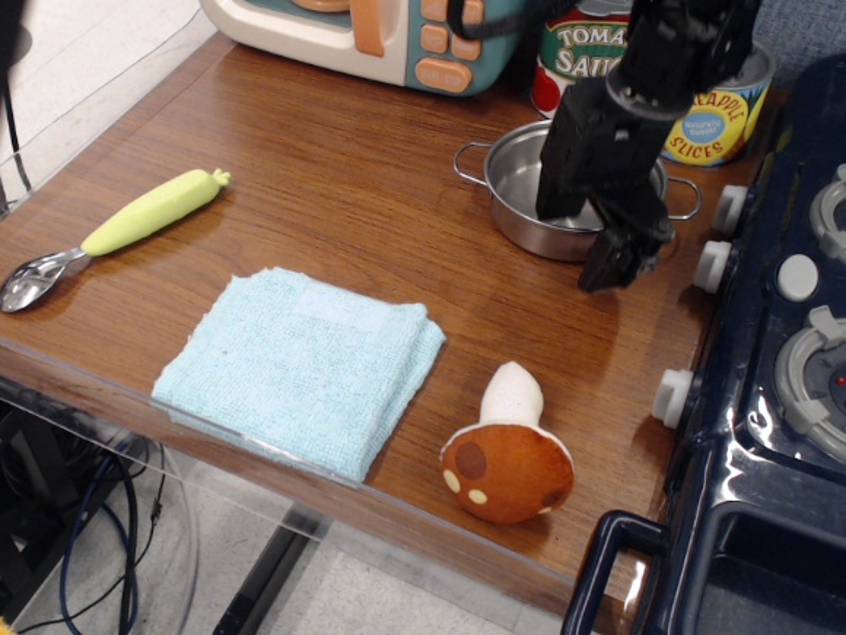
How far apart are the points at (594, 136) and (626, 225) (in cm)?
5.6
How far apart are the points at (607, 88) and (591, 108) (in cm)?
1.8
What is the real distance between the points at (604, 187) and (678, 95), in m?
0.06
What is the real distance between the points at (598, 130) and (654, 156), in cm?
4.4
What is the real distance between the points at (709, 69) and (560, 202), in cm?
13.7
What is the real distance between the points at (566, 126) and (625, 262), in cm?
7.5
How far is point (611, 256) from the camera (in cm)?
42.6
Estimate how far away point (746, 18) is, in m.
0.35
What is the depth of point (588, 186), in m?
0.42
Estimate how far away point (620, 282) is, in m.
0.46
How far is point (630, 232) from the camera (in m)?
0.42
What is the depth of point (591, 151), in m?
0.40
